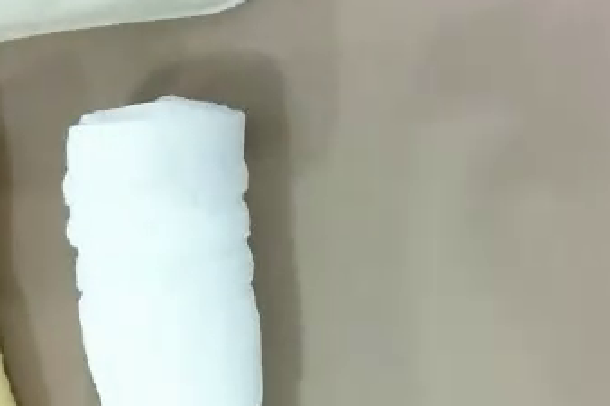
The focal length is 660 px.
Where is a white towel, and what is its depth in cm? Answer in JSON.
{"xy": [165, 376], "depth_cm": 27.3}
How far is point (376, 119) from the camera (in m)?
0.297
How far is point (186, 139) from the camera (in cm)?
26.2
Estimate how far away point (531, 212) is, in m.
0.288
